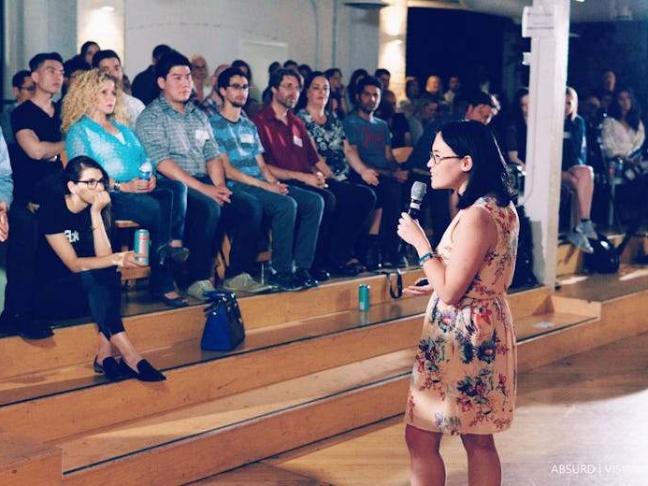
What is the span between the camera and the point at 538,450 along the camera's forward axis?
4.18 metres

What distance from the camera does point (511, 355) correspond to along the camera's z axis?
2.79 metres

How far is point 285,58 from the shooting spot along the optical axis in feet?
34.3

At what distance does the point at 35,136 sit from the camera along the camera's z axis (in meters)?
4.63

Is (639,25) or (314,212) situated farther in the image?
(639,25)

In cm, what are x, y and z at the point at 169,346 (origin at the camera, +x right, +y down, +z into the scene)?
(-67, 45, 447)

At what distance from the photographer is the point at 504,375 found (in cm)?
276

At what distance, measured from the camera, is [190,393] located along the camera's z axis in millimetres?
4077

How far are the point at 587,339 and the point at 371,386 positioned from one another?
7.30 feet

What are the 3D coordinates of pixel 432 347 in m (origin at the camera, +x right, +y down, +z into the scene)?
(0.29, 0.28, 2.77)

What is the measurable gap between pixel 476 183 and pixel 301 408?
66.9 inches

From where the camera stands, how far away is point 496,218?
106 inches

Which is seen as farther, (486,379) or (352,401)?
(352,401)

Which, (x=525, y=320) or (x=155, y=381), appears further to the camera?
(x=525, y=320)

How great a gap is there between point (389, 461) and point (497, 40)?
1029 centimetres

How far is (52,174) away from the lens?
4.18 meters

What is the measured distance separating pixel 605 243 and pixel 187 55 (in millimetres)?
4167

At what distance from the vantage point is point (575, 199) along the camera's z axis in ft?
24.9

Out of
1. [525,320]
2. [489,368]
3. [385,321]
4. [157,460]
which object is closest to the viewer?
[489,368]

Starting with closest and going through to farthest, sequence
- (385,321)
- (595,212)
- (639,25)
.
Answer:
(385,321) → (595,212) → (639,25)

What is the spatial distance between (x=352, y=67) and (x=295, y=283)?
6.25 metres

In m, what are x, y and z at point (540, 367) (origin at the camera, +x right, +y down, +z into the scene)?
(1.21, 0.70, 5.73)

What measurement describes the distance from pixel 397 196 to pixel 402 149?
90 centimetres
